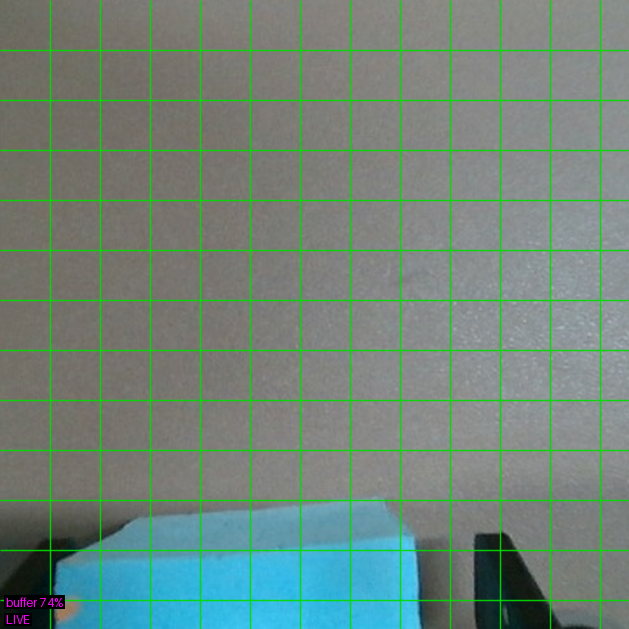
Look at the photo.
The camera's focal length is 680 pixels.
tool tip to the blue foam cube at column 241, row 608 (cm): 4.8
